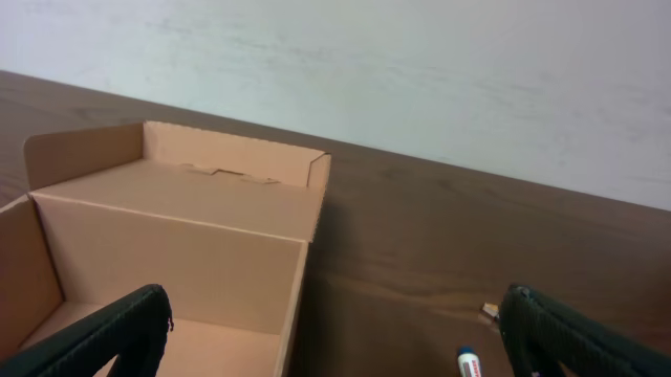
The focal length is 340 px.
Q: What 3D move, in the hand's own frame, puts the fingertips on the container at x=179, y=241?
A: 10.6 centimetres left, then 6.0 centimetres down, then 12.4 centimetres forward
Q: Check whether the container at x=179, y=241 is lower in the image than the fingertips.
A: no
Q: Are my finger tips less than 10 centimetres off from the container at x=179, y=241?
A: no
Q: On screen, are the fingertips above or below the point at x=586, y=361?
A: above
